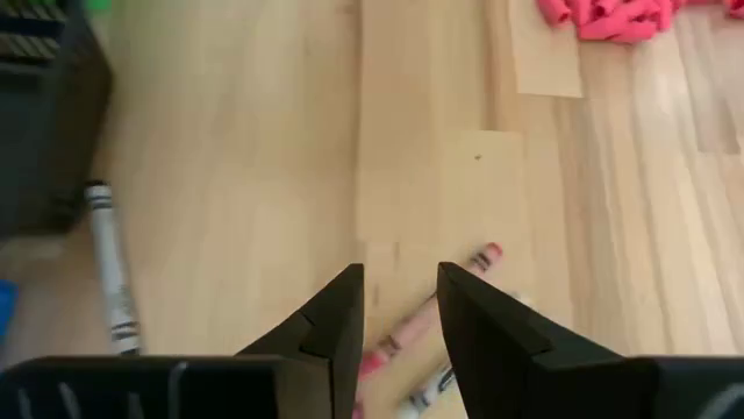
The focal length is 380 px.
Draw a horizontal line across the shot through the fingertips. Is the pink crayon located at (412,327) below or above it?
Below.
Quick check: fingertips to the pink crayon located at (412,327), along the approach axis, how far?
Approximately 53 millimetres.
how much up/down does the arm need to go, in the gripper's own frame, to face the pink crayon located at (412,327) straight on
Down by 59 millimetres.
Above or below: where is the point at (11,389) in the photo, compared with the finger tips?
Below.
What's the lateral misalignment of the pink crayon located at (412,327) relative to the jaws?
Right by 10 millimetres.
